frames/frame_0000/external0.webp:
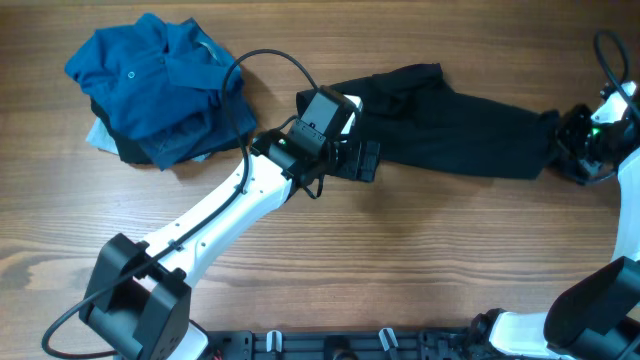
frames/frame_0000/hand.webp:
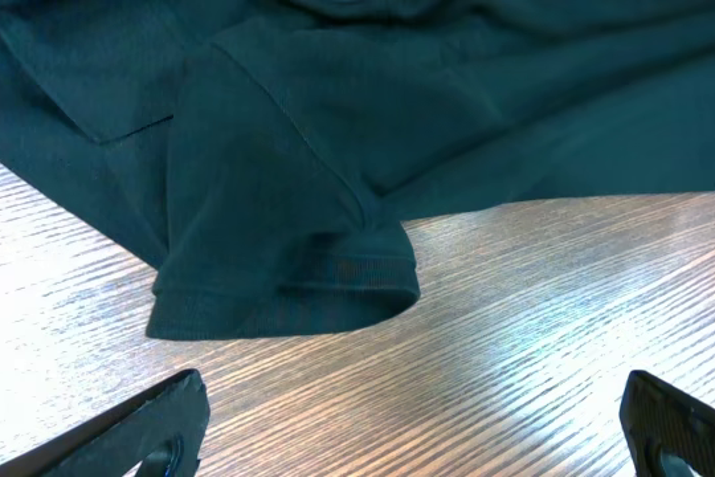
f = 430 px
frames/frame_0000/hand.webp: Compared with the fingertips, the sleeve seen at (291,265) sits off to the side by 58 mm to the left.
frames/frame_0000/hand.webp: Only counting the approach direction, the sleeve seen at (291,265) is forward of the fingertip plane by 102 mm.
